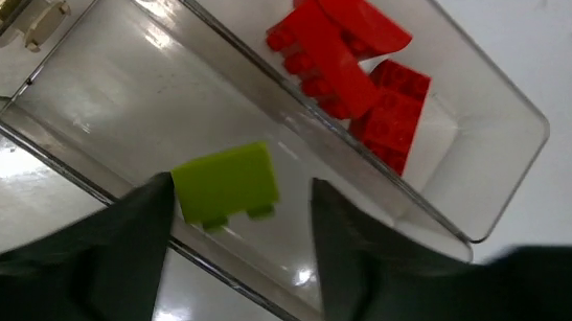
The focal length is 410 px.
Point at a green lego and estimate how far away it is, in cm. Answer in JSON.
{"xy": [230, 182], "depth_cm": 14.5}
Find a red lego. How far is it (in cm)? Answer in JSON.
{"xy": [372, 36], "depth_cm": 21.2}
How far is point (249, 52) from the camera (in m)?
0.167
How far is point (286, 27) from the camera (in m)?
0.201
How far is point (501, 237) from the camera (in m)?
0.287
